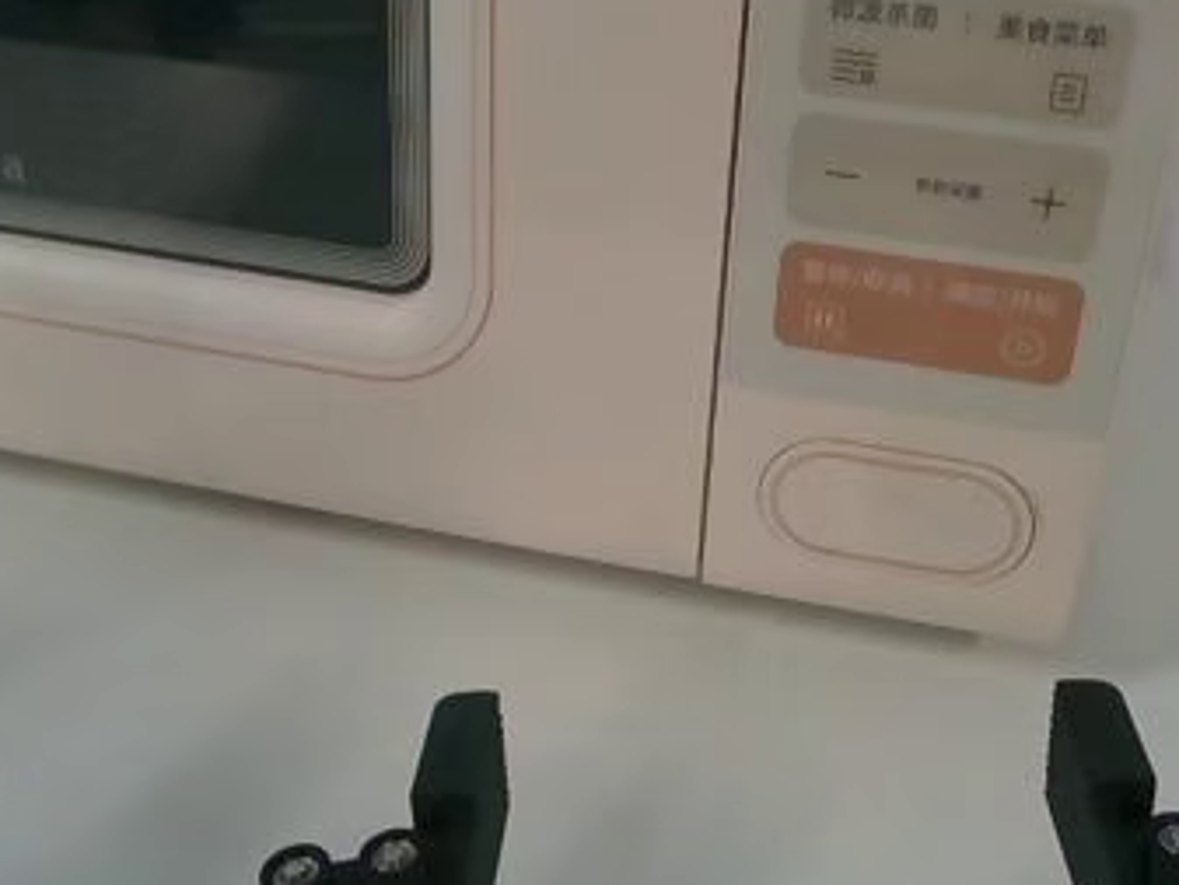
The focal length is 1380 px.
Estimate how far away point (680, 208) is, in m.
0.273
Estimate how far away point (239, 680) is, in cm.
29.0
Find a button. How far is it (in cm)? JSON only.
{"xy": [900, 508], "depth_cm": 29.1}
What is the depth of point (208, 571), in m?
0.321
